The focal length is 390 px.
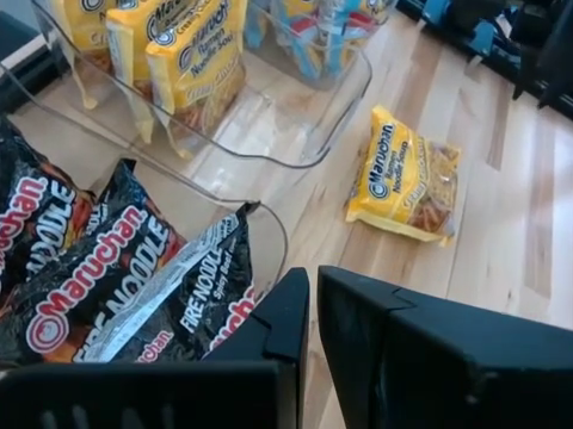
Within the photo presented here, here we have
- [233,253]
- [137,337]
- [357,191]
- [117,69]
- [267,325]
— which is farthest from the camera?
[357,191]

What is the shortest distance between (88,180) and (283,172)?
0.613 feet

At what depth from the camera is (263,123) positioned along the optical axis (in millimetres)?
431

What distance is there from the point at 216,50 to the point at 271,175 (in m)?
0.130

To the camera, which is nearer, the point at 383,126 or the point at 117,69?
the point at 117,69

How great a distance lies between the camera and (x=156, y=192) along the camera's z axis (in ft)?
1.146

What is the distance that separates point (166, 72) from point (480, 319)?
28.4 centimetres

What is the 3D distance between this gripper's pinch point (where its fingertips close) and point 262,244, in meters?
0.255

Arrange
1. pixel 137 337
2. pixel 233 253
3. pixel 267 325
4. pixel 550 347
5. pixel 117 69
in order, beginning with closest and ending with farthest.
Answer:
pixel 550 347 → pixel 267 325 → pixel 137 337 → pixel 233 253 → pixel 117 69

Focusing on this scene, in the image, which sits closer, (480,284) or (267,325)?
(267,325)

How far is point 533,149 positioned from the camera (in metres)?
0.589

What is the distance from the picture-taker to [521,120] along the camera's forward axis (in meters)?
0.615

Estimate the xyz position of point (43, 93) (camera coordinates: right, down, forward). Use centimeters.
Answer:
(-22.9, -11.4, 35.5)

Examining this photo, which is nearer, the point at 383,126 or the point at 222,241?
the point at 222,241

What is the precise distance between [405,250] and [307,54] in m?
0.255

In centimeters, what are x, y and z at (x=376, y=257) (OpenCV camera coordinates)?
(9.2, 4.5, 40.0)

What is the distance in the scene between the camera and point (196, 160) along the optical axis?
37.9 centimetres

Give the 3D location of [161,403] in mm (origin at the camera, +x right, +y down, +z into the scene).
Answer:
(-12, 18, 35)

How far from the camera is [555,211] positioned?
53.7cm

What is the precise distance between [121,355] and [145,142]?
0.242 metres

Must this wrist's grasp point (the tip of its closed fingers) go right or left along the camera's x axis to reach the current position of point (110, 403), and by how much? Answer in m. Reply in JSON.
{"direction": "left", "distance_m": 0.023}

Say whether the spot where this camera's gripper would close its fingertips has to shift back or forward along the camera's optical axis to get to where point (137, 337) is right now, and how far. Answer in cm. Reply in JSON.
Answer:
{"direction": "forward", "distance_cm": 7.1}

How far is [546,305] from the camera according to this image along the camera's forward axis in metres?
0.450

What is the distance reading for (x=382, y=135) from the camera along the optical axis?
17.18 inches

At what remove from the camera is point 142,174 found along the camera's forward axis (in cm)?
35.2

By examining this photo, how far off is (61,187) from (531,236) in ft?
1.717

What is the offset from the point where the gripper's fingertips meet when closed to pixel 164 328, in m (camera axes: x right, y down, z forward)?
(-0.068, 0.037, 0.080)
